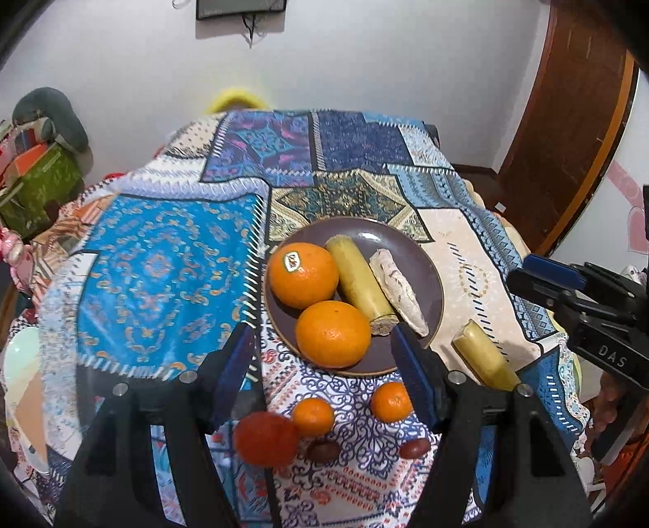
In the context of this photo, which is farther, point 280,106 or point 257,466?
point 280,106

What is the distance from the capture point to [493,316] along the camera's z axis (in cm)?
27.2

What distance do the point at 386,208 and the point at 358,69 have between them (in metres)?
1.100

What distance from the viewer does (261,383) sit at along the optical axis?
19.9 cm

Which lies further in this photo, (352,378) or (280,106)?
(280,106)

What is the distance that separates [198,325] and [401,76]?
1.495 m

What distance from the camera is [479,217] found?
39.0cm

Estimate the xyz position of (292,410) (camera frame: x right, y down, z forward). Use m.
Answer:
(-0.026, 0.116, 0.176)

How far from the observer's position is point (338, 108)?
1.178 meters

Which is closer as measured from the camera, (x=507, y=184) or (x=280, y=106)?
(x=280, y=106)

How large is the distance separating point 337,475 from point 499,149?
242.0cm

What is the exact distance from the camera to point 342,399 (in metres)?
0.198

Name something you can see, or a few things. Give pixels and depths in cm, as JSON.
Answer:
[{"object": "plate", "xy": [422, 260], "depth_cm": 28.7}]

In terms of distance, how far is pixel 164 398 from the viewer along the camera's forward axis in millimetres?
60

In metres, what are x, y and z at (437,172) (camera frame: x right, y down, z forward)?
(0.240, -0.194, 0.478)

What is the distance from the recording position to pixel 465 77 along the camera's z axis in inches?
43.17

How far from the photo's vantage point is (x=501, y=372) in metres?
0.198

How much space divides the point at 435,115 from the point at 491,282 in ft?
4.892
